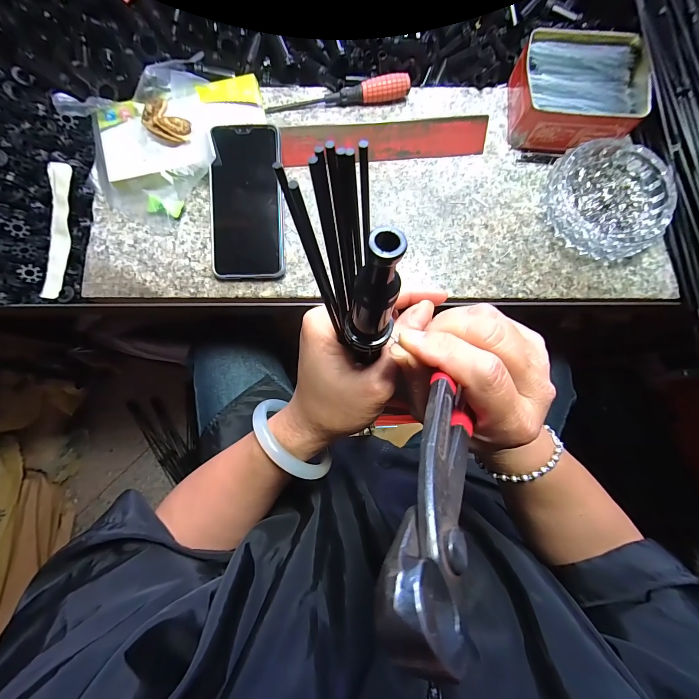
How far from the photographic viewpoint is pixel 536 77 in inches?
13.32

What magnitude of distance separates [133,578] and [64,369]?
3.290ft

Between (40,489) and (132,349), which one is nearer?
(132,349)

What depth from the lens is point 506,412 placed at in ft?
0.456

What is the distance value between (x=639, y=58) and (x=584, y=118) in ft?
0.315

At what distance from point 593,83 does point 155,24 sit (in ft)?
1.585

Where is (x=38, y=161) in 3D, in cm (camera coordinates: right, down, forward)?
(-33.4, -20.2, 33.6)

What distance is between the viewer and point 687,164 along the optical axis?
12.49 inches

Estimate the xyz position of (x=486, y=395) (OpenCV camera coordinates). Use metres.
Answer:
(0.059, 0.020, 0.135)

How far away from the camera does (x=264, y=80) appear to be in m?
0.377

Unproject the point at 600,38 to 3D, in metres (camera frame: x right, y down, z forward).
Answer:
(0.266, -0.328, 0.331)

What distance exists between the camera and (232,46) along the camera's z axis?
0.357 m

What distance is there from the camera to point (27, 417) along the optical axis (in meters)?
0.934

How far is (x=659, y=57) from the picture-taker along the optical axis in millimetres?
320

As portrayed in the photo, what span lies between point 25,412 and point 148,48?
3.489ft

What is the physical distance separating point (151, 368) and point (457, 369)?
1.194m

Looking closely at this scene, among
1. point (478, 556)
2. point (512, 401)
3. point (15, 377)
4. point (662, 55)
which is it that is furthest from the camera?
point (15, 377)

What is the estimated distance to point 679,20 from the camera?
1.032ft

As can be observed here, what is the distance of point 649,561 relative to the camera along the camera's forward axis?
0.226 metres

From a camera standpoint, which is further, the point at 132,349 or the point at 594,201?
the point at 132,349

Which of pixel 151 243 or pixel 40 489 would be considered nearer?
pixel 151 243

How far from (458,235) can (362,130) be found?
0.154 metres

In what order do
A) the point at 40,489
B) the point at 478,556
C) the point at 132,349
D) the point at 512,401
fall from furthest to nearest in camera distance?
1. the point at 40,489
2. the point at 132,349
3. the point at 478,556
4. the point at 512,401
